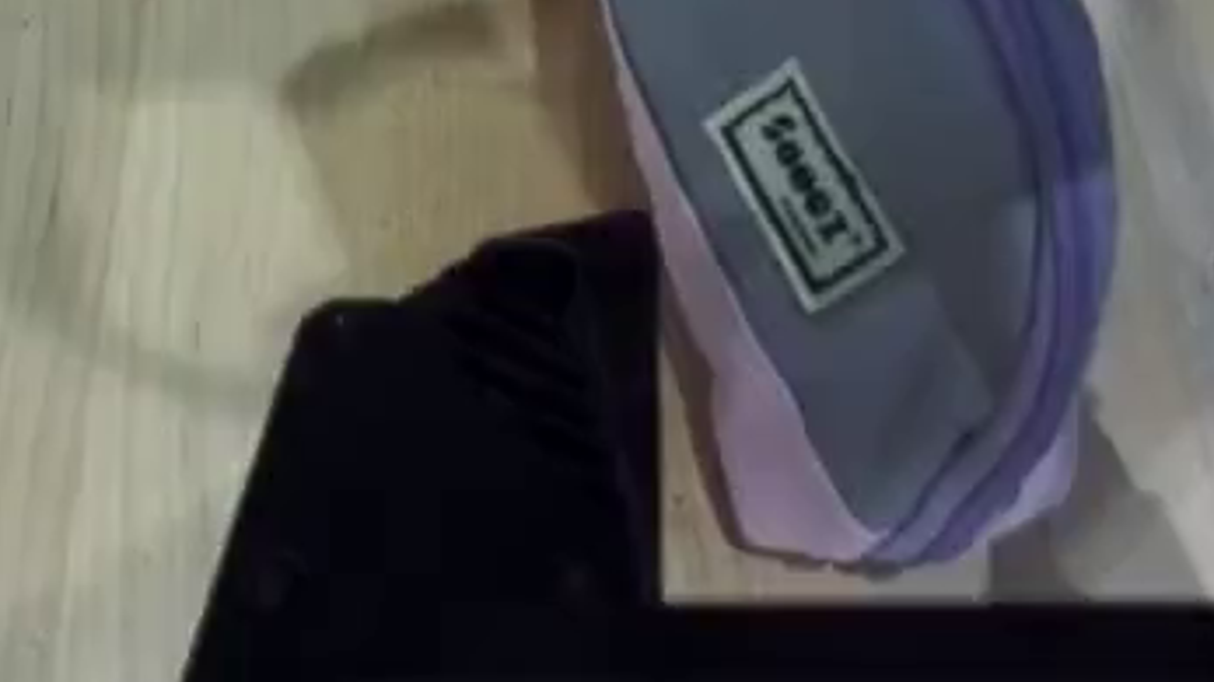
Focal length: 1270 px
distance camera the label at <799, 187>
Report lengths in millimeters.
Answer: Around 217 mm.
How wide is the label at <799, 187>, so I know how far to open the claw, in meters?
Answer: Around 0.018 m.
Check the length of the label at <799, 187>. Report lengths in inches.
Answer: Around 1.6 in.
